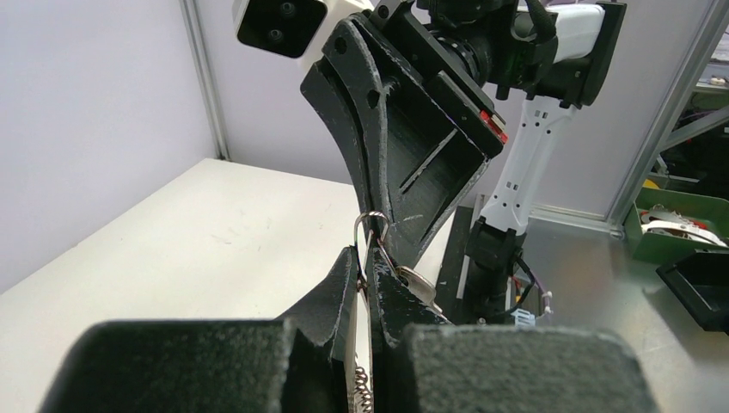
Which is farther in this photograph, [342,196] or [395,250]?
[342,196]

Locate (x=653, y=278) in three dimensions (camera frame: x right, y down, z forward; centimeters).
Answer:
(51.4, 12.3, 66.7)

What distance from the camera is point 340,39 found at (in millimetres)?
176

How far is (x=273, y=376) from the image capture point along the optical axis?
0.03 metres

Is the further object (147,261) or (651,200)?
(651,200)

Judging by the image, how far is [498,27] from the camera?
0.24m

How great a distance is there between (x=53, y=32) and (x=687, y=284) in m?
1.08

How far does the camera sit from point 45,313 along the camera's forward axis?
57.1cm

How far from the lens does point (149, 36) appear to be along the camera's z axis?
0.74m

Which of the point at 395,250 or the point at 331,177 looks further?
the point at 331,177

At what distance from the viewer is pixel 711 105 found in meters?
1.16

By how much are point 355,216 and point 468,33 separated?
571mm

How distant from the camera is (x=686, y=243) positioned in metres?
0.65

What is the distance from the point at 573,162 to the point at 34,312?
3.188 ft

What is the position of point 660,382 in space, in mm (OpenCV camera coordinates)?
(408, 241, 516)

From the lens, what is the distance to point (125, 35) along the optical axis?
0.69m

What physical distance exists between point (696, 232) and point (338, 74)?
81.3 centimetres
